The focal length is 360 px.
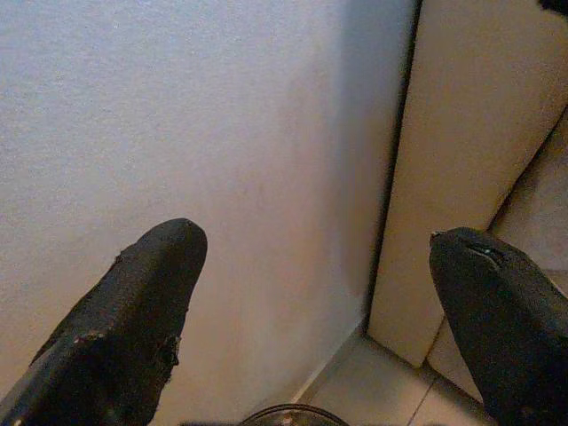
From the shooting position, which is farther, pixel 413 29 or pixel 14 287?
pixel 413 29

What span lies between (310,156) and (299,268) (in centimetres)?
15.9

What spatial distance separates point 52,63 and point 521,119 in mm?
389

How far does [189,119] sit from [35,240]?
108 millimetres

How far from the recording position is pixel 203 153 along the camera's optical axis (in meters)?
0.25

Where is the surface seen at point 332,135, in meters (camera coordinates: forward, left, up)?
(0.366, -0.046, 0.078)

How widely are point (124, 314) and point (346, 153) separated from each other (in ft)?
1.19

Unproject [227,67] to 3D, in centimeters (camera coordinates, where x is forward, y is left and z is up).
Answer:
(23.0, 3.8, 9.3)

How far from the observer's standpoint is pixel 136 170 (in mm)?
214

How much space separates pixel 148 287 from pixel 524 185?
44.6 centimetres

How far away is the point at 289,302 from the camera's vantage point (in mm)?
475

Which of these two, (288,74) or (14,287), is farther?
(288,74)

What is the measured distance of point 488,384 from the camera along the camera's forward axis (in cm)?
7.4

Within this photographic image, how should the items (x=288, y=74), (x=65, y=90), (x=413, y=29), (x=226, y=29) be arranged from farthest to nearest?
1. (x=413, y=29)
2. (x=288, y=74)
3. (x=226, y=29)
4. (x=65, y=90)

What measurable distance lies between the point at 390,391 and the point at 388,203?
0.47 meters

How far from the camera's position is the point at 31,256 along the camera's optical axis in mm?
189

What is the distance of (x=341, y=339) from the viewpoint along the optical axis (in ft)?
2.47

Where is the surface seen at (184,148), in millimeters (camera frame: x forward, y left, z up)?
(234, 66, 41)

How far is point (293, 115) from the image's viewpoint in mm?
308

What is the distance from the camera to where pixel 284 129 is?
12.07 inches

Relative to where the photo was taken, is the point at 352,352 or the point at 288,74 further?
the point at 352,352

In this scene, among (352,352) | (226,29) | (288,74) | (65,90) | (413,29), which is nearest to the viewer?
(65,90)

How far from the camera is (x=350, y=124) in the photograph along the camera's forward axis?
0.38 m
